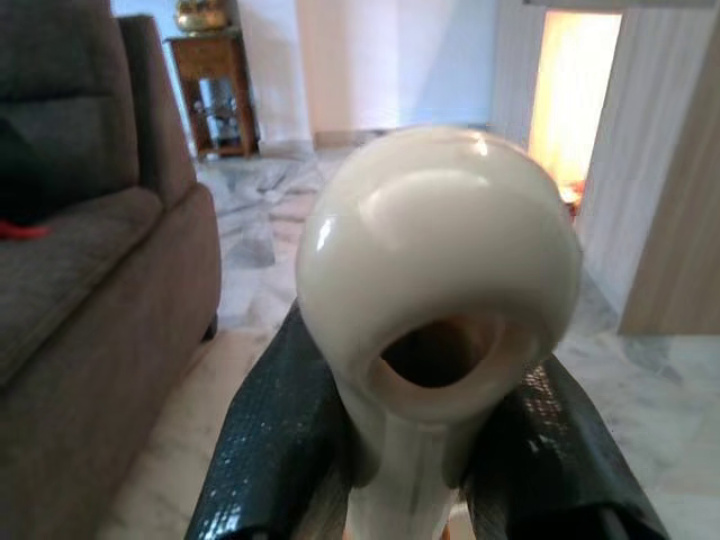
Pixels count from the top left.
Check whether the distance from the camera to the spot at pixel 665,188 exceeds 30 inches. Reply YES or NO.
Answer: YES.
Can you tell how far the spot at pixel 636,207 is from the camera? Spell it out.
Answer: Forty-five inches.
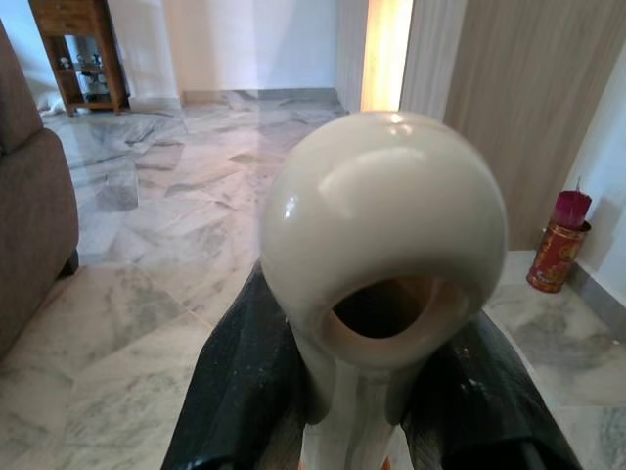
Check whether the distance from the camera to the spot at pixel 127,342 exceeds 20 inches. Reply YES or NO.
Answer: YES.
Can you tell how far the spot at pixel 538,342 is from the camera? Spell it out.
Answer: Forty-one inches.
